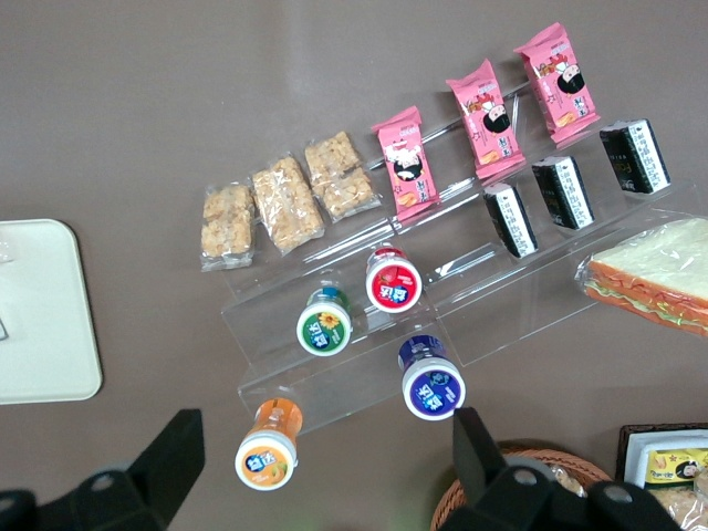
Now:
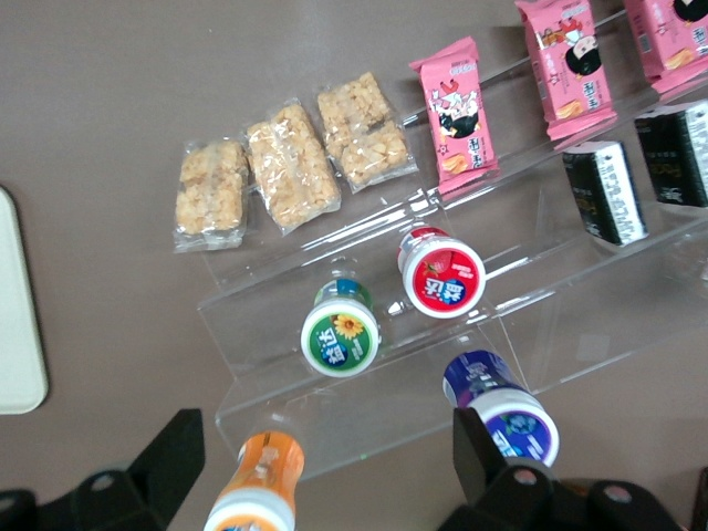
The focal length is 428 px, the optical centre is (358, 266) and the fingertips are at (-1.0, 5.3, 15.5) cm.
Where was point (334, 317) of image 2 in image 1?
[319, 314]
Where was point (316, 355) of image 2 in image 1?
[308, 341]
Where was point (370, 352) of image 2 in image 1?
[344, 338]
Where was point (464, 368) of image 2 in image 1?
[410, 347]
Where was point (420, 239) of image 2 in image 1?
[379, 257]
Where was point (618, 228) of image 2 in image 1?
[517, 246]
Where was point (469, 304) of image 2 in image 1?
[411, 303]
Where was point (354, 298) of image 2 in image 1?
[334, 300]
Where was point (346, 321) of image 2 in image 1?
[327, 317]
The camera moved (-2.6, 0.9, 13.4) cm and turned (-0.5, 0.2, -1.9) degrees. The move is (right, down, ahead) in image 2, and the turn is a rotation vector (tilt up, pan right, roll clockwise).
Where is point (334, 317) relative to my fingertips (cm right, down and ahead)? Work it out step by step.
Same point in image 1: (319, 314)
Lens distortion: small
Without the rotation = (319, 314) rotated by (0.5, -0.2, 1.9) degrees = (316, 309)
Parallax in x = 316 - 334 = -18 px
Pixels from centre = 316 - 358 = -42 px
Depth = (focal length * move right - pixels from centre * move ahead) / parallax = (428 * (-2.6) - (-42) * 13.4) / (-18) = (-1112.8 - (-562.8)) / (-18) = -550 / (-18) = 30.6 cm
Right of the camera = (x - centre x) * depth / focal length = (334 - 358) * 30.6 / 428 = -1.7 cm
Down from the camera = (y - centre y) * depth / focal length = (317 - 266) * 30.6 / 428 = 3.6 cm
Offset = (right, down, depth) - fingertips = (-1.7, 3.6, 30.6) - (-1.0, 5.3, 15.5) = (-0.7, -1.7, 15.1) cm
Between the fingers? no
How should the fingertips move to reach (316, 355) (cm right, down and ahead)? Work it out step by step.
Same point in image 1: (308, 341)
Lens distortion: small, but the parallax is too slight for a reliable depth
Estimated depth ~ 30.0 cm
Right of the camera = (x - centre x) * depth / focal length = (316 - 358) * 30.0 / 428 = -2.9 cm
Down from the camera = (y - centre y) * depth / focal length = (355 - 266) * 30.0 / 428 = 6.2 cm
Offset = (right, down, depth) - fingertips = (-2.9, 6.2, 30.0) - (-1.0, 5.3, 15.5) = (-1.9, 0.9, 14.5) cm
Between the fingers? no
